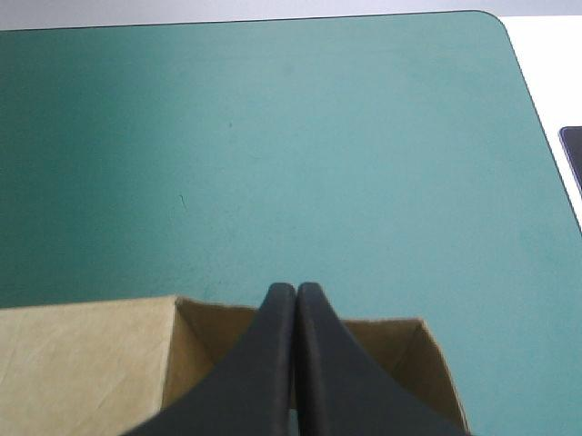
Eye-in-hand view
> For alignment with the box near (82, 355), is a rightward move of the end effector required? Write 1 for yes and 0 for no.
0
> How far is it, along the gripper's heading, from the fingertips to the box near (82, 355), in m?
The box near (82, 355): 0.04 m.
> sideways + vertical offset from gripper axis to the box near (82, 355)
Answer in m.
The gripper should go 0.08 m left and 0.05 m down.
